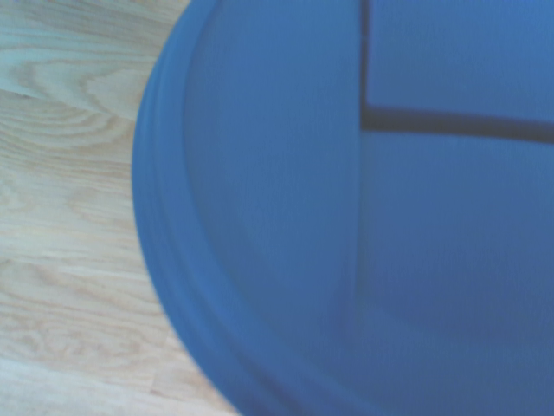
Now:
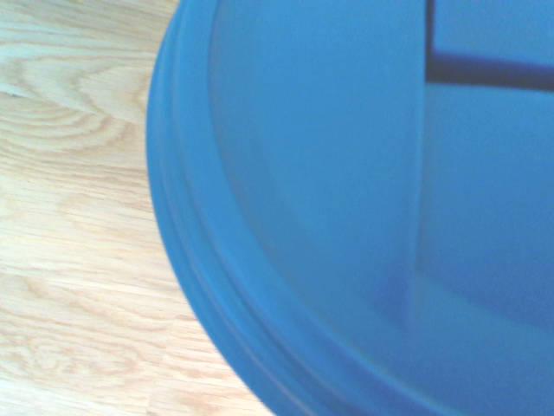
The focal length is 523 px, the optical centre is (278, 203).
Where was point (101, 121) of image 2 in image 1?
[107, 120]
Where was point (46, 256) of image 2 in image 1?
[56, 245]
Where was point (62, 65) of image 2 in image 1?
[71, 68]
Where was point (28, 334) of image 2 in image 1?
[39, 319]
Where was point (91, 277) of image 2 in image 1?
[98, 265]
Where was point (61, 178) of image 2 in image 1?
[70, 174]
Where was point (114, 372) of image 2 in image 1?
[120, 353]
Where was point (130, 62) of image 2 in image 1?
[134, 66]
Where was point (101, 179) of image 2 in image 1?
[108, 174]
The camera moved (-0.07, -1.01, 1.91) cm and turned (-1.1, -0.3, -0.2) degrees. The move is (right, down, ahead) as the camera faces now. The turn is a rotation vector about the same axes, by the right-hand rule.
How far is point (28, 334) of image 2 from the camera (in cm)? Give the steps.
In image 1: (39, 319)
Lens distortion: small
With the camera's turn undone = (39, 319) rotated by (1.1, 0.3, 0.2) degrees = (43, 307)
Shift in y = 307 - 334 = -27 px
Pixels from centre = 307 - 203 = 104 px
Depth = (focal length × move down - pixels from centre × move ahead) / shift = (523 × (-1.01) - 104 × 1.91) / (-27) = (-528.23 - 198.64) / (-27) = -726.87 / (-27) = 26.9 cm
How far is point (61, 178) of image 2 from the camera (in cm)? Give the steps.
In image 1: (70, 174)
Lens distortion: small
With the camera's turn undone = (70, 174) rotated by (1.1, 0.3, 0.2) degrees = (73, 163)
Shift in y = 163 - 178 = -15 px
Pixels from centre = 163 - 203 = -40 px
Depth = (focal length × move down - pixels from centre × move ahead) / shift = (523 × (-1.01) - (-40) × 1.91) / (-15) = (-528.23 - (-76.4)) / (-15) = -451.83 / (-15) = 30.1 cm
